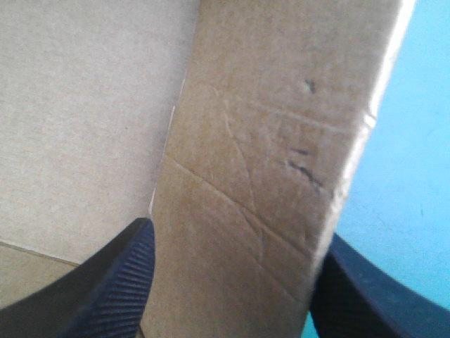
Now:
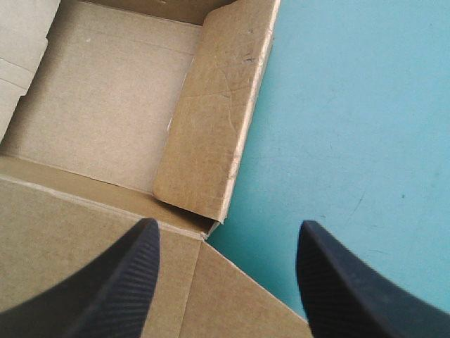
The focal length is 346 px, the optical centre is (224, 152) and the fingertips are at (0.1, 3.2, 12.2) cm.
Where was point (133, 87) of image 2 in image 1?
[82, 108]
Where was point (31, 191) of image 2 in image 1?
out of view
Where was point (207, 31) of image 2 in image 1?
[210, 15]
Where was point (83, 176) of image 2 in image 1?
[28, 251]
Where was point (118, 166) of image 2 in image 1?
[77, 237]
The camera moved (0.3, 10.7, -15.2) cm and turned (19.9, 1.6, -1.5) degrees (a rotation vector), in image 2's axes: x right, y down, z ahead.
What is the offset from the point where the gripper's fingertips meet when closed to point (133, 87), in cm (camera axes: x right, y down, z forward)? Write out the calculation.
In image 1: (82, 108)
Lens distortion: small
With the camera's turn undone = (82, 108) rotated by (-19.9, -1.6, 1.5) degrees = (68, 226)
Disparity in y = 226 - 87 = 139 px
Pixels from centre = 226 - 152 = 74 px
Depth = (focal length * move down - pixels from centre * move ahead) / disparity = (346 * 10.7 - 74 * (-15.2)) / 139 = (3702.2 - (-1124.8)) / 139 = 4827 / 139 = 34.7 cm
Right of the camera = (x - centre x) * depth / focal length = (133 - 224) * 34.7 / 346 = -9.1 cm
Down from the camera = (y - centre y) * depth / focal length = (87 - 152) * 34.7 / 346 = -6.5 cm
Offset = (right, down, depth) - fingertips = (-9.1, -6.5, 34.7) - (0.1, 3.2, 12.2) = (-9.2, -9.7, 22.5) cm
Between the fingers? no
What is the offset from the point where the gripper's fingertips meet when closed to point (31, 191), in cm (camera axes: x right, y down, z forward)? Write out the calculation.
In image 1: out of view, so can't triangulate
Depth ~ 21.6 cm
Right of the camera ~ -11.8 cm
Down from the camera ~ 2.4 cm
Offset = (right, down, depth) - fingertips = (-11.8, 2.4, 21.6) - (0.1, 3.2, 12.2) = (-11.9, -0.8, 9.4) cm
Between the fingers? no
